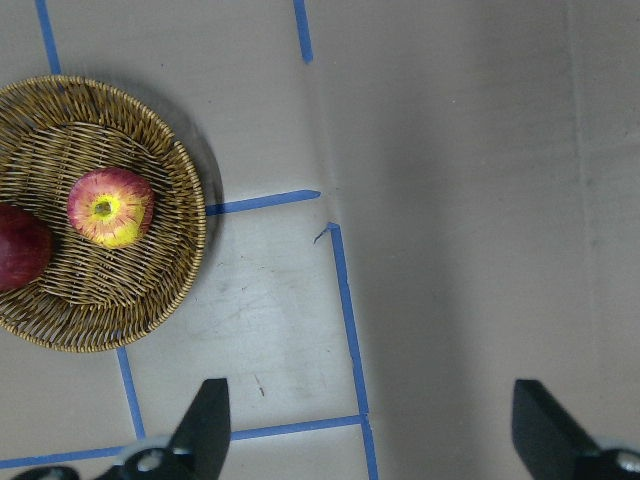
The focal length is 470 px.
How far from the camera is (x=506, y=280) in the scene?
18.05 inches

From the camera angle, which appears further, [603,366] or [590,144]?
[603,366]

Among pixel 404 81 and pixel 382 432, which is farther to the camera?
pixel 382 432

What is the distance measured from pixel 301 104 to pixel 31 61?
25.5 centimetres

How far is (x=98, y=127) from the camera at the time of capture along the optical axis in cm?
43.8

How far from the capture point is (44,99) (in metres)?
0.418

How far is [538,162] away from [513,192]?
0.116 feet

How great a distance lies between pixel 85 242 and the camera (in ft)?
1.499

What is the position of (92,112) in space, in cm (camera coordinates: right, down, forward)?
(-21.8, -11.8, 42.9)

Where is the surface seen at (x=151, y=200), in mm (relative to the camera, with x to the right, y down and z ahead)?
(-160, -36, 420)

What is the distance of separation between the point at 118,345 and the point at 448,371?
323mm

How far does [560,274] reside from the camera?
456mm

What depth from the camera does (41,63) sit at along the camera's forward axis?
0.432 meters

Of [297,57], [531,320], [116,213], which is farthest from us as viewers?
[531,320]

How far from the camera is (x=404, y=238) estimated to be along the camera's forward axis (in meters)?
0.454

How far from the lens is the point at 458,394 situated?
0.481m

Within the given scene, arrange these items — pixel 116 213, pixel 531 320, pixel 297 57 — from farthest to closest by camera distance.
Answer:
pixel 531 320, pixel 297 57, pixel 116 213

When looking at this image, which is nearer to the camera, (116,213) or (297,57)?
(116,213)

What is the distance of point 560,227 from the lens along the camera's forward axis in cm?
44.8

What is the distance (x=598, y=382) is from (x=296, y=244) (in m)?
0.340

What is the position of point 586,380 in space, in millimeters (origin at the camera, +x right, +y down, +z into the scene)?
(264, 144, 477)

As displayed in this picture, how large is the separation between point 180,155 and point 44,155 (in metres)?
0.145

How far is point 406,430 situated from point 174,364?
0.251 m
